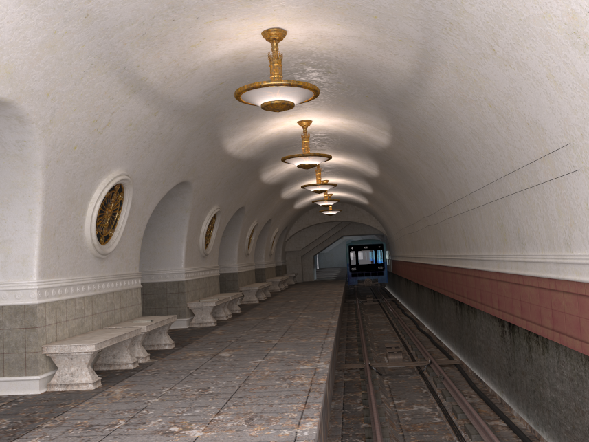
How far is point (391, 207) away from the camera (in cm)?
2130

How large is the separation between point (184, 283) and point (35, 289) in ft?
19.7

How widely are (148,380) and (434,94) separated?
4917mm

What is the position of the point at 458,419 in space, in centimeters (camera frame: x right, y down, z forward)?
(228, 275, 841)

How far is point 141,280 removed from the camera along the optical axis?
42.2 feet

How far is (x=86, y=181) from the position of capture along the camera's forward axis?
25.0 ft

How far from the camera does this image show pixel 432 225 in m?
14.6

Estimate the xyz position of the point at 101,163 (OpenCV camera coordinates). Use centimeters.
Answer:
(-244, -72, 778)

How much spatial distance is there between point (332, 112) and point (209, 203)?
397 centimetres

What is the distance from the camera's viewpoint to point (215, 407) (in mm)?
5632

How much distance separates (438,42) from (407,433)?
5.20 meters

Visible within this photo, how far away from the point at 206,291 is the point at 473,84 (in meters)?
9.62

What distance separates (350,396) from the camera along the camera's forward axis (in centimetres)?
1018

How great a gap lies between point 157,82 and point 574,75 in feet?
15.8

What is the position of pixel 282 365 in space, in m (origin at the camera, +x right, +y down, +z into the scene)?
(-0.14, 1.80, 7.63)

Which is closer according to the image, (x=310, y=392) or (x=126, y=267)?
(x=310, y=392)

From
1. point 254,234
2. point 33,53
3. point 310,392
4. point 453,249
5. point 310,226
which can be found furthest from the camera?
point 310,226

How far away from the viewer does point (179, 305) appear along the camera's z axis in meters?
12.8

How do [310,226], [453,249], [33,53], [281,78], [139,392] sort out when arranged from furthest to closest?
[310,226]
[453,249]
[281,78]
[139,392]
[33,53]

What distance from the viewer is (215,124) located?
33.5 feet

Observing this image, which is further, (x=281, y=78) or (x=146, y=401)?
(x=281, y=78)

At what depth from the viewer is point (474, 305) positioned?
1061 centimetres

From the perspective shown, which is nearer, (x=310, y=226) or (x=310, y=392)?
(x=310, y=392)
